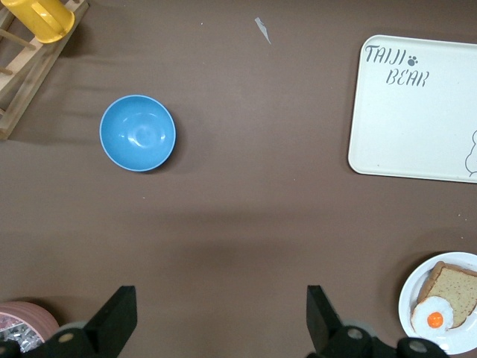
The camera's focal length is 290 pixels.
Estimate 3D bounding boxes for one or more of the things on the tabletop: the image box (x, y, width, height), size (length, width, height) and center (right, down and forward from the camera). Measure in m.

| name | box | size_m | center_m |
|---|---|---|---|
| blue bowl | [99, 95, 77, 77] | [0.137, 0.134, 0.028] | [-0.189, -0.085, 0.549] |

